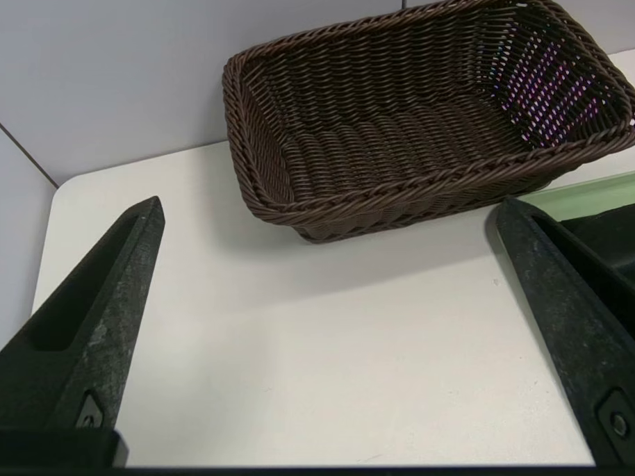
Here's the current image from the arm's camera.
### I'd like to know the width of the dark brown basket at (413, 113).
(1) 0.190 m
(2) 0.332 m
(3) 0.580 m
1

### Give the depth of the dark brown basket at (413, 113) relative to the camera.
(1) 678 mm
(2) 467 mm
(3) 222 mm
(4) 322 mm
2

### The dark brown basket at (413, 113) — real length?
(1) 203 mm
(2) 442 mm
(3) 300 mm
3

